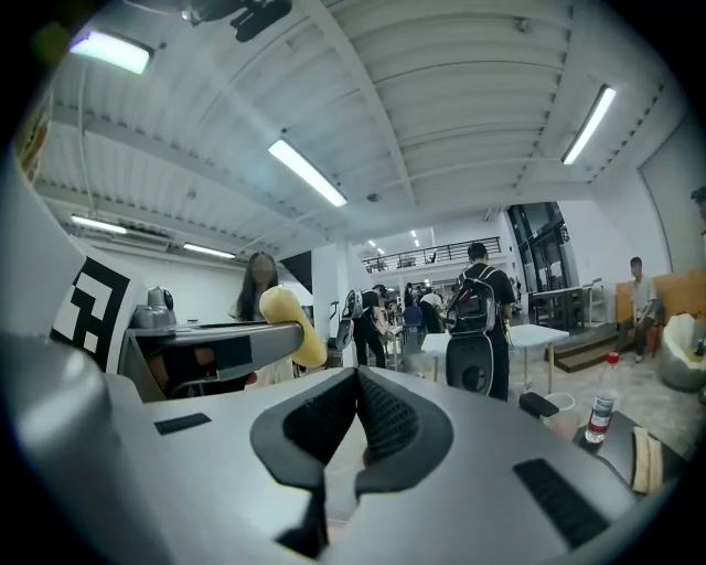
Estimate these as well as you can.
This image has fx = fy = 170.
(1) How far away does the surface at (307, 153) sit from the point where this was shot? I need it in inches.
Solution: 63.9 in
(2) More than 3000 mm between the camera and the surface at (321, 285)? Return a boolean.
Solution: True
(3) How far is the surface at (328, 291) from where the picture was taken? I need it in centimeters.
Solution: 396.1 cm
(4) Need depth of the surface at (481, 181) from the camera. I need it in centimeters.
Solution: 206.3 cm
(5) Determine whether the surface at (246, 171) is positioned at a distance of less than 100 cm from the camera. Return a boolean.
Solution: False
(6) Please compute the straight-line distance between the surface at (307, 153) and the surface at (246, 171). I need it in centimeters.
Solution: 85.8 cm
